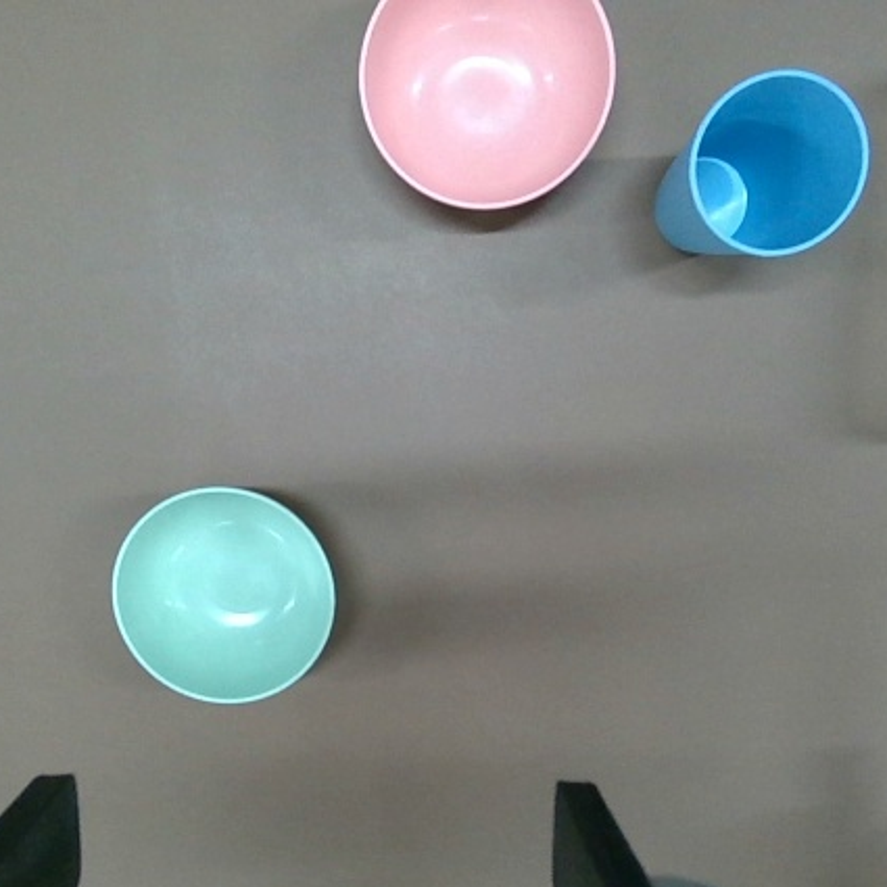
Edge to edge, the green bowl at <220, 574> spans 13.6 cm.
The distance from the camera to the green bowl at <220, 574> is 53.2 cm.
The camera is separated from the pink bowl at <485, 92> by 46.3 cm.
